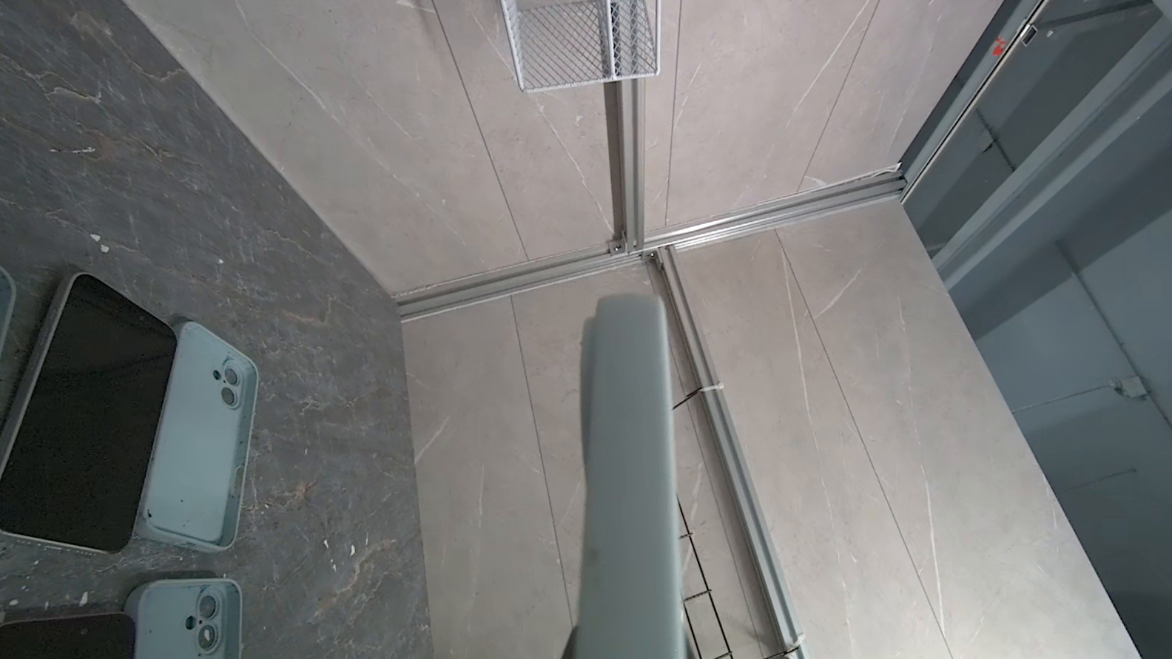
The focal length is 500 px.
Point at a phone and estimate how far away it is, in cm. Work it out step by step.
Position in the image: (64, 479)
Edges: (47, 542), (117, 292)
Span in the image = sqrt((117 - 47)**2 + (542 - 292)**2) = 260 px
Physical span ~ 14.4 cm
Depth = focal length * physical span / span in the image = 500 * 14.4 / 260 = 27.7 cm
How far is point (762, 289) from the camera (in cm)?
89.2
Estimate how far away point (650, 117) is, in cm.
66.9
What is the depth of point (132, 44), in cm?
38.5
